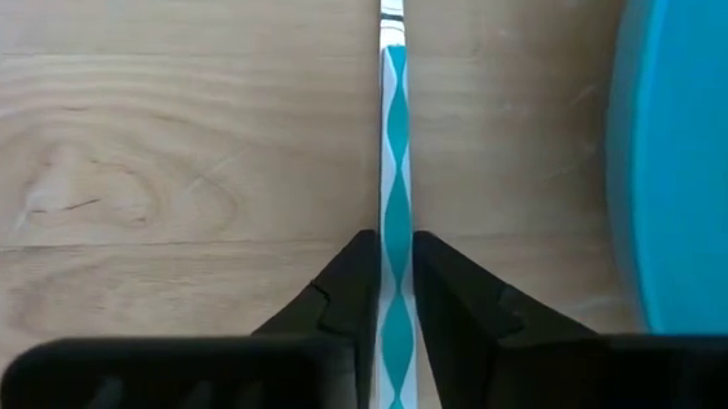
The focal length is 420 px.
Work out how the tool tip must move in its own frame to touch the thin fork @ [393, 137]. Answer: 2 millimeters to the left, 30 millimeters up and 4 millimeters forward.
